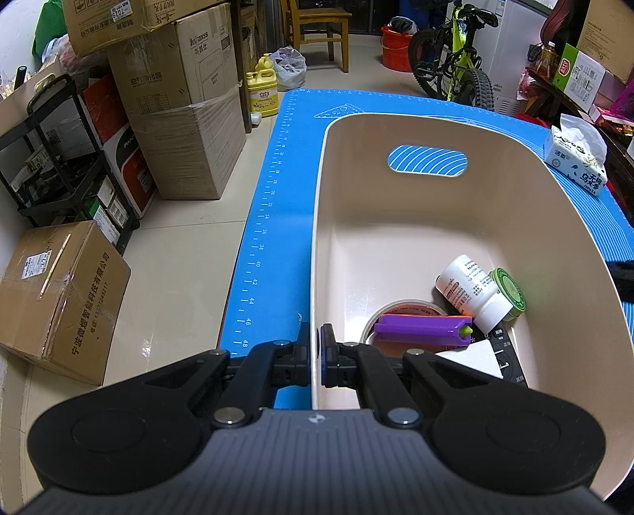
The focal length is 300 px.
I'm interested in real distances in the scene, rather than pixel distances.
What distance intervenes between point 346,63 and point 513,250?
1.898 meters

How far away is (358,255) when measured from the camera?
0.278m

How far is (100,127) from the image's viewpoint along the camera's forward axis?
620 mm

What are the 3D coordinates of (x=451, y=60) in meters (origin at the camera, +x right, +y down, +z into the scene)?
(0.468, -0.706, 0.795)

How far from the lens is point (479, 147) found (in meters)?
0.237

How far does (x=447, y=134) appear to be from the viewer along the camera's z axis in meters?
0.233

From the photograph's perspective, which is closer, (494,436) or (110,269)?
(494,436)

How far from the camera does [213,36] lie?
0.665 meters

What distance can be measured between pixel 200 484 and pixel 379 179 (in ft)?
0.891

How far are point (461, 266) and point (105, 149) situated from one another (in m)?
0.941

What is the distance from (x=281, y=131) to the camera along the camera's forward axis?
0.415 meters

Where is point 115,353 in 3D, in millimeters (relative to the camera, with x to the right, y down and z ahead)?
(-575, 265, 657)

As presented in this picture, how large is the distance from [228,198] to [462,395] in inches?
40.40

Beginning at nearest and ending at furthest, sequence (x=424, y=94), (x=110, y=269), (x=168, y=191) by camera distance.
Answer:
(x=110, y=269), (x=168, y=191), (x=424, y=94)

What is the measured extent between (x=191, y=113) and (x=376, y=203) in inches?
26.88

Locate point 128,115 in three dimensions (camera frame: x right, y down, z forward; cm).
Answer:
(-58.0, -43.8, 68.1)

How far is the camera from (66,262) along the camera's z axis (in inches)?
21.28

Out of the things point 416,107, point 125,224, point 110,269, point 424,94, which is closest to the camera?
point 416,107

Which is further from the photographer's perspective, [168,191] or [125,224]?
[168,191]

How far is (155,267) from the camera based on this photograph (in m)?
0.824

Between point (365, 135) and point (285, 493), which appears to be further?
point (365, 135)

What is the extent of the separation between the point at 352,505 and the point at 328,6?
11.010ft

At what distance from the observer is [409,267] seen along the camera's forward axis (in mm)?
269
